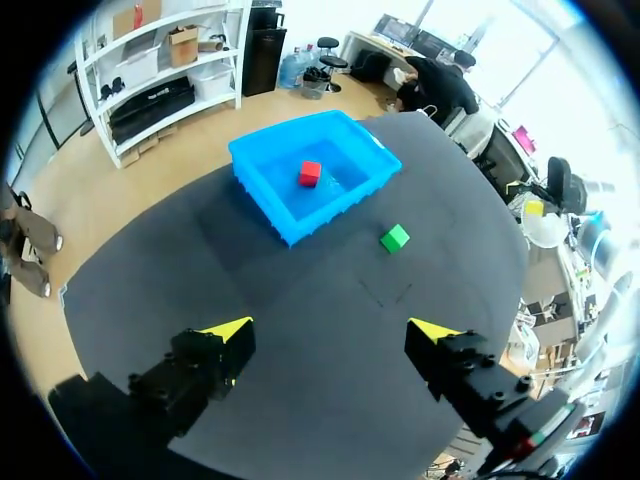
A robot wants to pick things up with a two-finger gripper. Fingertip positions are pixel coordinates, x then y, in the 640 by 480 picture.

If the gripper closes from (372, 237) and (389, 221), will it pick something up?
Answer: No

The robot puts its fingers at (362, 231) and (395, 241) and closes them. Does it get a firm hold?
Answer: No

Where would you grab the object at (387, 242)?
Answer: [[381, 231], [401, 249]]

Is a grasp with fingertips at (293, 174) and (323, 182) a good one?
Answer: Yes

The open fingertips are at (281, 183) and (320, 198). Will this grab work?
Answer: No

